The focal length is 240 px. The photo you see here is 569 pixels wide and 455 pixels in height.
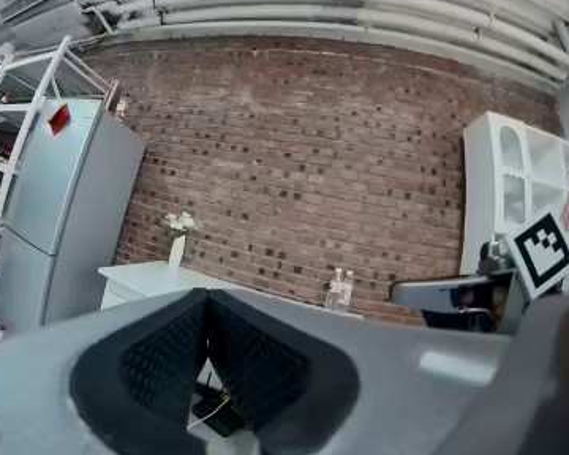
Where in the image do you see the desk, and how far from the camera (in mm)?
(150,280), 970 mm

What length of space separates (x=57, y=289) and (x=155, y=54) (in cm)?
198.4

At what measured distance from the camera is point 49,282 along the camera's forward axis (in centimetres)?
82.8

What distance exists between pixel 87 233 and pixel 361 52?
2215 mm

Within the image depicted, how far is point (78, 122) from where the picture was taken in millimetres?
818

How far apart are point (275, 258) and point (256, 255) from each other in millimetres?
112

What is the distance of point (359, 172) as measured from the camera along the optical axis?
1.476 metres

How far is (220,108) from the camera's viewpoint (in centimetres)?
147.0

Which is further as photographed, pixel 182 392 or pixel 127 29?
pixel 127 29

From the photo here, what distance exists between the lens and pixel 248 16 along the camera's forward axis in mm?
1283

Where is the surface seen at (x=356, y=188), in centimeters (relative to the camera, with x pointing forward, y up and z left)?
(147.2, 22.0, -43.6)

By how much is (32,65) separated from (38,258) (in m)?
1.506

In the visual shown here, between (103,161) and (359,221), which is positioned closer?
(103,161)

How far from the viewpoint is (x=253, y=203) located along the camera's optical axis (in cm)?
145.1

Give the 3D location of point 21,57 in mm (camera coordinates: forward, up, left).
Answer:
(1273, 2074, 3228)

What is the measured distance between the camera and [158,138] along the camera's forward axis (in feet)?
4.753

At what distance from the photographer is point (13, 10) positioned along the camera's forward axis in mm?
678

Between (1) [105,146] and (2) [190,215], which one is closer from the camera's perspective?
(1) [105,146]
